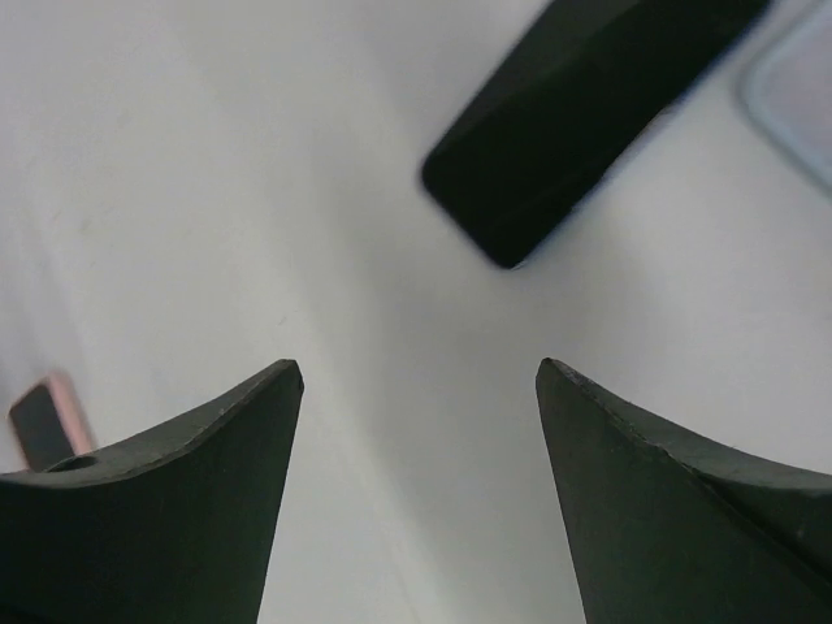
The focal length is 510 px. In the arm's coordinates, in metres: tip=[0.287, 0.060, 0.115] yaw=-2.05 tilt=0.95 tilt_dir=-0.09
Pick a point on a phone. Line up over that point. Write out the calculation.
Phone: at (47, 419)
Going straight down, the gripper lands at: (521, 337)
Error right in the image ≈ -0.394 m
Error up in the image ≈ -0.082 m
Image right, in the arm's axes = (cos(yaw), sin(yaw)) = (cos(-2.05), sin(-2.05)) = (-0.461, -0.887)
Image up, in the arm's axes = (-sin(yaw), cos(yaw)) = (0.887, -0.461)
Move = error right * image right + error up * image up = -0.394 * (-0.461, -0.887) + (-0.082) * (0.887, -0.461) = (0.109, 0.387) m
New position = tip + move = (0.287, 0.060) + (0.109, 0.387) = (0.396, 0.447) m
Length of the move = sqrt(0.109^2 + 0.387^2) = 0.402 m
Lined up already (within 0.02 m)? 0.402 >= 0.02, so no
